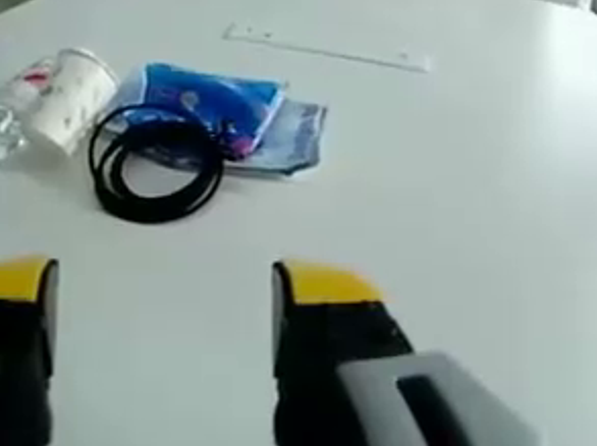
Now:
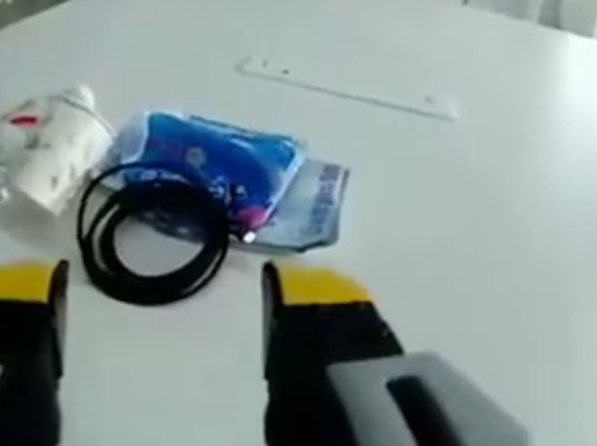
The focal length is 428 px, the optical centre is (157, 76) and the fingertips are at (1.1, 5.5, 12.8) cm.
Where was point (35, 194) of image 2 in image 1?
[51, 133]
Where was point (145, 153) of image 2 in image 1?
[145, 99]
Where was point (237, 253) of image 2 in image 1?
[231, 178]
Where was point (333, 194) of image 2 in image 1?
[313, 126]
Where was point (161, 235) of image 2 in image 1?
[162, 166]
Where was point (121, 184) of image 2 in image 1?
[124, 127]
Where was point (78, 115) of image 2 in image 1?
[85, 63]
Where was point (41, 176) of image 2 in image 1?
[55, 118]
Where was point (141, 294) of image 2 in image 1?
[146, 214]
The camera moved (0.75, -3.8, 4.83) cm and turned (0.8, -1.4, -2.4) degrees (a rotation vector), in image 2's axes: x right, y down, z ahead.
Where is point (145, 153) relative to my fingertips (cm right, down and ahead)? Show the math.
Same point in image 1: (145, 99)
Lens distortion: small
Without the rotation = (145, 99) rotated by (-0.8, 1.4, 2.4) degrees = (154, 105)
Disparity in y = 105 - 153 = -48 px
Pixels from centre = 105 - 76 = 29 px
Depth = (focal length * move down - pixels from centre * move ahead) / disparity = (428 * (-3.8) - 29 * 4.83) / (-48) = (-1626.4 - 140.07) / (-48) = -1766.47 / (-48) = 36.8 cm
Right of the camera = (x - centre x) * depth / focal length = (145 - 157) * 36.8 / 428 = -1.0 cm
Down from the camera = (y - centre y) * depth / focal length = (153 - 76) * 36.8 / 428 = 6.6 cm
Offset = (right, down, depth) - fingertips = (-1.0, 6.6, 36.8) - (1.1, 5.5, 12.8) = (-2.1, 1.1, 24.0) cm
Between the fingers? no
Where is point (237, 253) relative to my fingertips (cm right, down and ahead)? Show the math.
Same point in image 1: (231, 178)
Lens distortion: too large to triangulate
Depth ≈ 29.2 cm
Right of the camera ≈ 5.9 cm
Down from the camera ≈ 13.0 cm
Offset = (right, down, depth) - fingertips = (5.9, 13.0, 29.2) - (1.1, 5.5, 12.8) = (4.8, 7.5, 16.4) cm
Between the fingers? no
